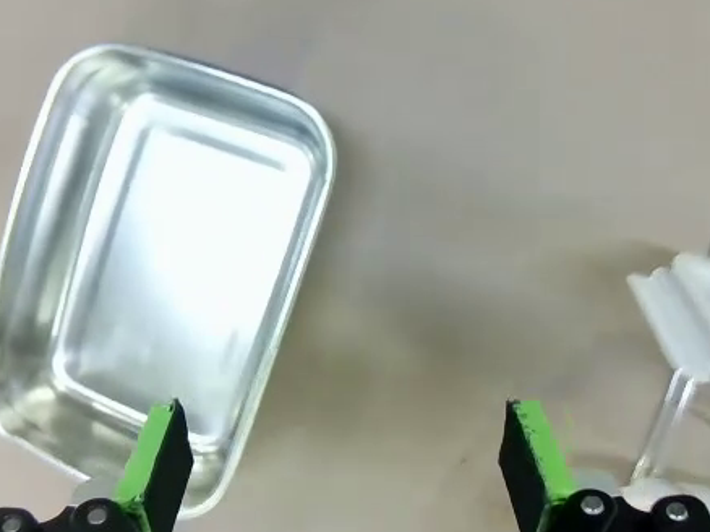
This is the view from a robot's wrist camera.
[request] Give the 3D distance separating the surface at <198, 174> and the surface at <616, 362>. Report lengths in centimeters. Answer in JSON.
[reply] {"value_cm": 22.8}
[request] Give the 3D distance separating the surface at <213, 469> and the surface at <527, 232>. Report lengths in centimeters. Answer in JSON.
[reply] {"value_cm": 18.8}
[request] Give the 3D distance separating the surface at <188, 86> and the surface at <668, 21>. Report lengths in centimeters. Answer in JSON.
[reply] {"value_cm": 24.9}
